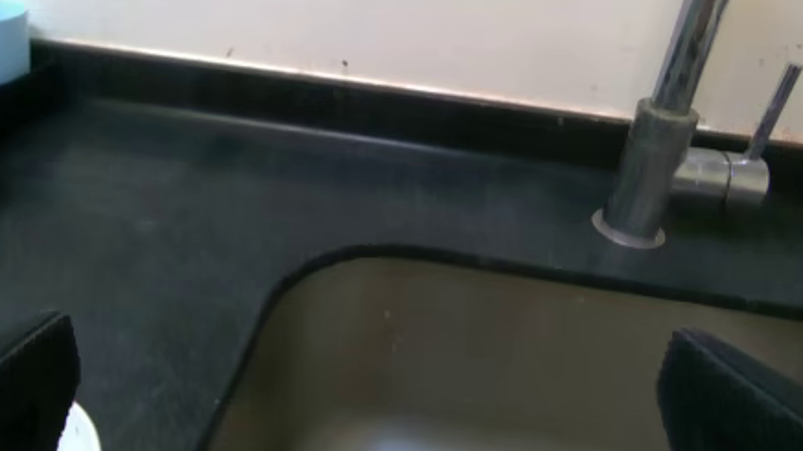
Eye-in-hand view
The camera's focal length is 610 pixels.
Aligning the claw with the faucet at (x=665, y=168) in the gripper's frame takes 177mm right and 117mm down.
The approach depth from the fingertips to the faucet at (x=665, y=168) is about 255mm.
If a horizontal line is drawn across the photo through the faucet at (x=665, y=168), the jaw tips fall below it.
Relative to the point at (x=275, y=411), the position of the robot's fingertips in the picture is higher.
